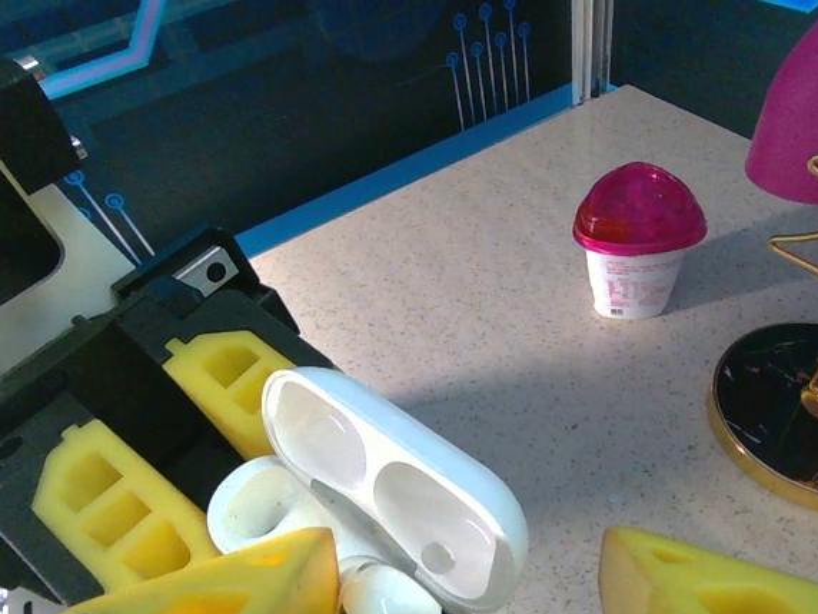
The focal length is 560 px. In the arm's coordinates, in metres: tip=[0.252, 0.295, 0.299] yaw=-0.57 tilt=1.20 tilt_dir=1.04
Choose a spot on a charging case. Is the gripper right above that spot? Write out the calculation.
Charging case: at (389, 494)
Where the gripper would land: (468, 557)
Error right in the image ≈ -0.013 m
Error up in the image ≈ 0.011 m
Image right, in the arm's axes = (cos(yaw), sin(yaw)) = (cos(-0.57), sin(-0.57)) = (0.842, -0.540)
Image up, in the arm's axes = (-sin(yaw), cos(yaw)) = (0.540, 0.842)
Move = error right × image right + error up × image up = -0.013 × (0.842, -0.540) + 0.011 × (0.540, 0.842) = (-0.005, 0.016) m
Target = tip + move = (0.252, 0.295) + (-0.005, 0.016) = (0.247, 0.311) m
Distance to move = √((-0.005)² + 0.016²) = 0.017 m
Lined up (within 0.02 m)? 0.017 < 0.02, so yes
